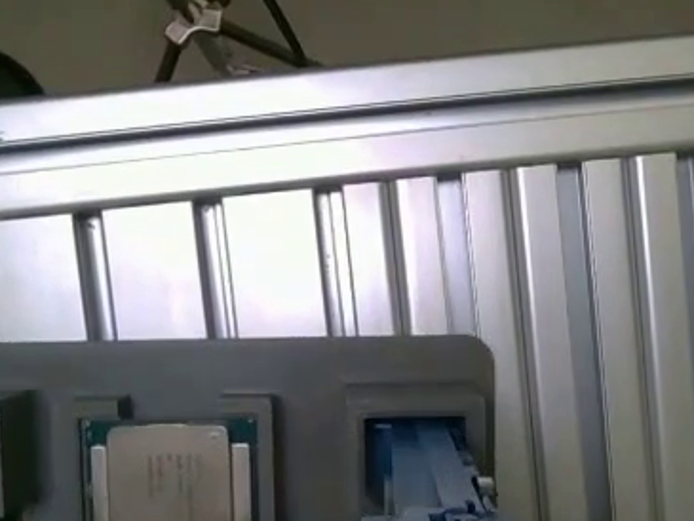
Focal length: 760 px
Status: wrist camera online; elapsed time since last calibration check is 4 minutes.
Estimate the real-world distance between the tray near [282, 375] and the surface at [282, 362]. I need it in cm. Leave out the unit.
0.4
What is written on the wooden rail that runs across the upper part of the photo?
The rail is made of silvery metal rather than wood, and no writing is visible on it.
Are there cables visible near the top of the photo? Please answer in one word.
Yes
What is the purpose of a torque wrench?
A torque wrench is used to tighten a fastener to a specified torque.
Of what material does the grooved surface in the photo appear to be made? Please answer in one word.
Metal
In this image, is the surface at [255, 419] over 40 cm away from the camera? Answer yes or no.
no
Range to the tray near [282, 375], in cm? Leave out the unit.
24.0
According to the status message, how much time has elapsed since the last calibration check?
4 minutes
If you measured straight from the surface at [561, 109] to the surface at [92, 497] with a ruler, what would you get, in cm? Leave out the unit.
19.8
